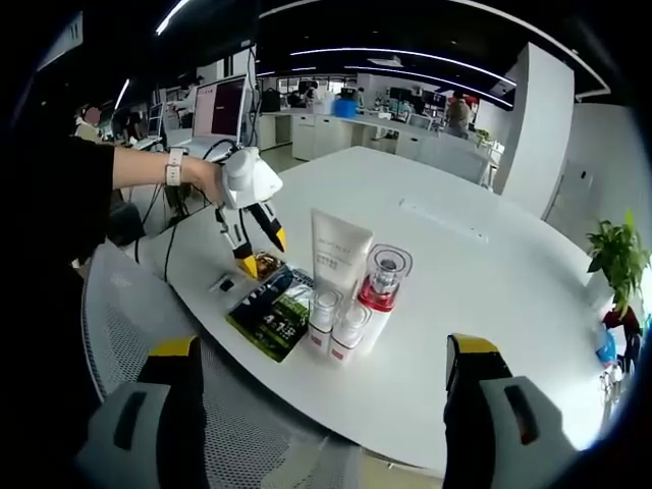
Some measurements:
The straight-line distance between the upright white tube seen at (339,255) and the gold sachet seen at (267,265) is 229 millimeters.
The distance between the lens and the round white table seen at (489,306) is 317 millimeters.
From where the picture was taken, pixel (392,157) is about 1039 millimeters away.
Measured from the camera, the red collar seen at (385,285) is 178 millimeters away.
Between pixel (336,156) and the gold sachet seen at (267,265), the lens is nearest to the gold sachet seen at (267,265).
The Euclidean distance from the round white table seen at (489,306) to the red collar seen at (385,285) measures 316 millimeters.
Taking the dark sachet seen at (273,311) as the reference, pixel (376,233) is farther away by 175 millimeters.
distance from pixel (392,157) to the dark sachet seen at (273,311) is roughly 1022 millimeters
